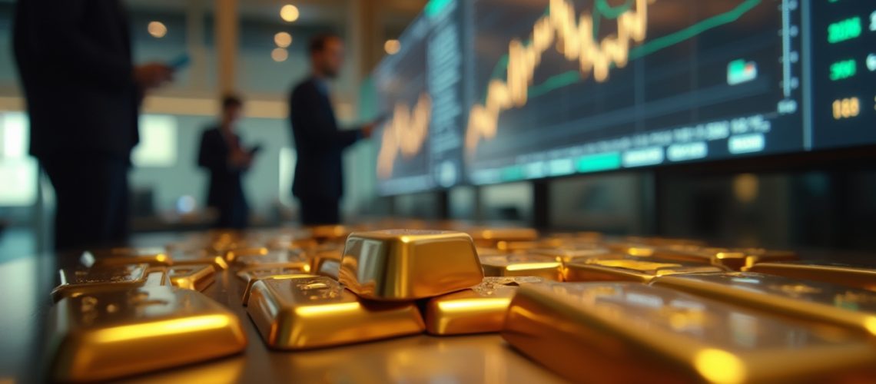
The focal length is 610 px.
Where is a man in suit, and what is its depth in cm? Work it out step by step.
Location: (320, 136)
Edges: (319, 223), (324, 34)
Span in the image = √((324 - 319)² + (223 - 34)²) = 189 px
Physical span ≈ 123.8 cm
Depth = focal length · physical span / span in the image = 610 · 123.8 / 189 = 399.6 cm
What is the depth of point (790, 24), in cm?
165.0
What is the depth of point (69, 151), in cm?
230.1
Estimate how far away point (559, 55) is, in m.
2.39
